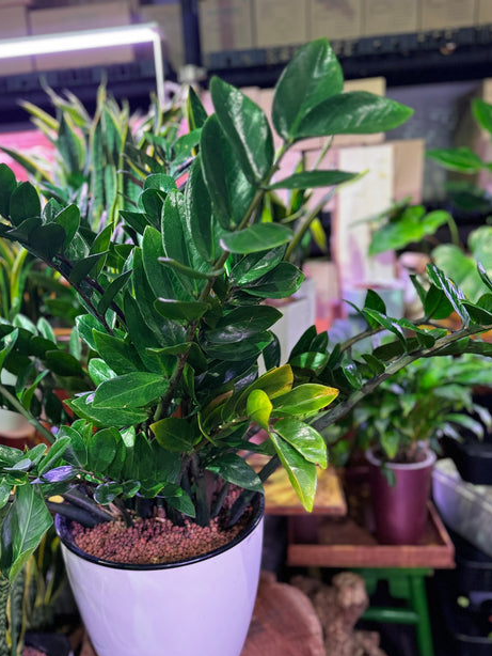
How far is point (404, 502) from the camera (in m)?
1.009
